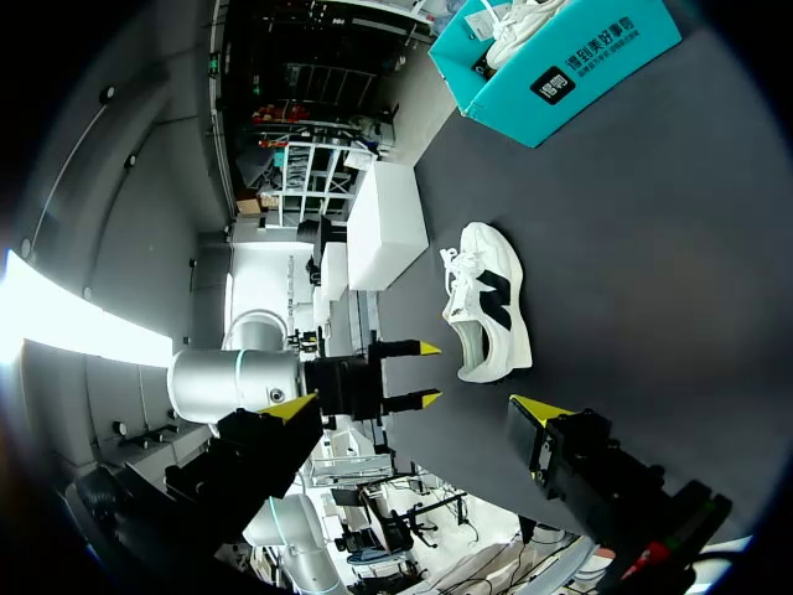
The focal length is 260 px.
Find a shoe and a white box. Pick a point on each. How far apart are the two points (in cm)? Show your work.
Shoe: pixel (483, 306), depth ≈ 39.3 cm
White box: pixel (387, 232), depth ≈ 65.4 cm
Difference in the image plane ≈ 26.1 cm
Depth difference = 65.4 − 39.3 = 26.1 cm
Total distance = √(difference in the image plane² + depth difference²) = √(26.1² + 26.1²) = 36.9 cm
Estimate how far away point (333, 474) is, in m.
1.78
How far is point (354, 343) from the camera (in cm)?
154.7
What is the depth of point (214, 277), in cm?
397.7
